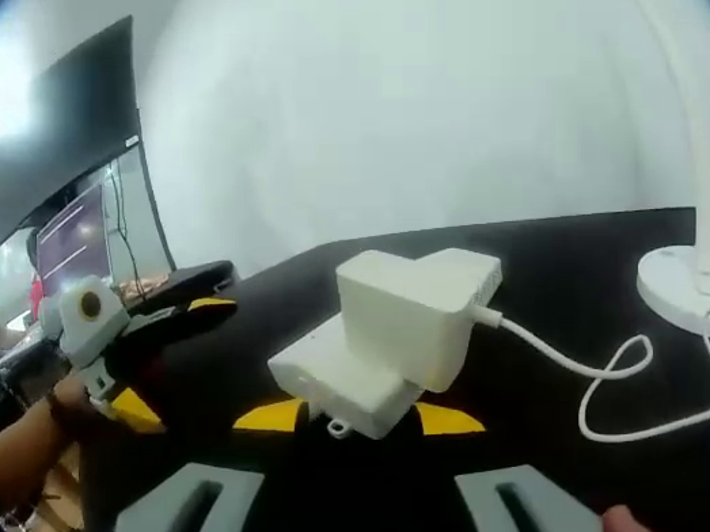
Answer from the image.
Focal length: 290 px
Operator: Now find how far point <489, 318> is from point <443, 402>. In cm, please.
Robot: 6.8 cm
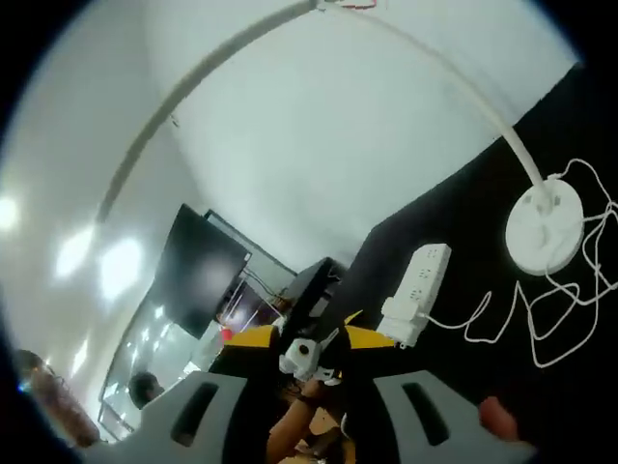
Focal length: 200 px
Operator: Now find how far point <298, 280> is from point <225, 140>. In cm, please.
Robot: 157.3 cm
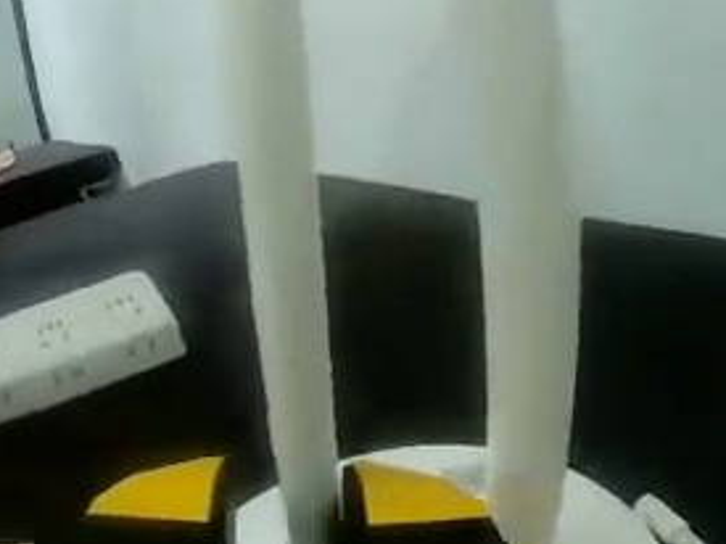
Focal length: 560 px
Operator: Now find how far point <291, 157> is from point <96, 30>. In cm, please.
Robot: 148.6 cm
